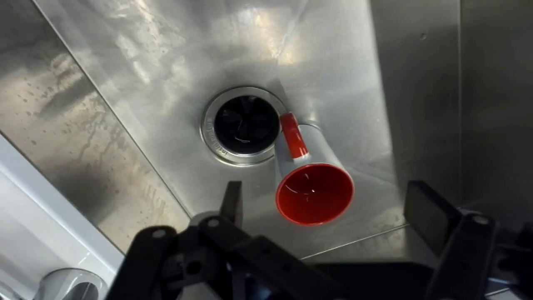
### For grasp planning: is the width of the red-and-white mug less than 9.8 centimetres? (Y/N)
Y.

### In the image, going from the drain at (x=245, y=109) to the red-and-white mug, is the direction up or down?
down

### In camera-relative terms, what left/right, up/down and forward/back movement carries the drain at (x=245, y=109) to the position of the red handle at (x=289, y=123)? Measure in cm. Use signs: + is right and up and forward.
5.5, -2.8, -9.3

